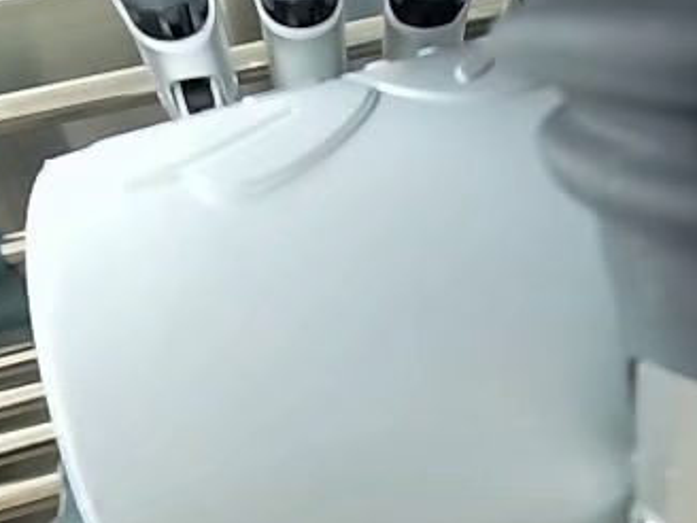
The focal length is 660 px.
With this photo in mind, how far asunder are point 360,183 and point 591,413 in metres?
0.043

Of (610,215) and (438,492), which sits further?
(438,492)

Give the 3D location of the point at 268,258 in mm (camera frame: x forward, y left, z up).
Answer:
(82, 10, 0)

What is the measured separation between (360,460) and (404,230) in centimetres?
3.0

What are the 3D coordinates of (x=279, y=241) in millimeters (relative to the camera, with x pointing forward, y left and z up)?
(83, 8, 2)

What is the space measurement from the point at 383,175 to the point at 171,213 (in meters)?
0.027

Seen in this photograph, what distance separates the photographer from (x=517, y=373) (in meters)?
0.082

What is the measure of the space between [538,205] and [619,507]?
0.043m

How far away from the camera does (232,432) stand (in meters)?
0.079

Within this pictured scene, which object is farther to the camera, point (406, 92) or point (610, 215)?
point (406, 92)

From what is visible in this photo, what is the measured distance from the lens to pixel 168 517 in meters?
0.078

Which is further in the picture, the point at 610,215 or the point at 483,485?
the point at 483,485

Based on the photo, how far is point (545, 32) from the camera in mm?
61

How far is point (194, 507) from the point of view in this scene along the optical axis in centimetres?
7.8

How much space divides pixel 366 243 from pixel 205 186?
21 mm

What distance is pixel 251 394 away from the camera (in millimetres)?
79

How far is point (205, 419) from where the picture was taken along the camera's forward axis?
0.259 ft

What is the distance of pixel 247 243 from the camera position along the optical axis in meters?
0.083

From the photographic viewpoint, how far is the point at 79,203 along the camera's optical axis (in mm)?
85

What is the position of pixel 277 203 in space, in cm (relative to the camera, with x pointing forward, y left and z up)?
(8.5, 0.9, 0.7)
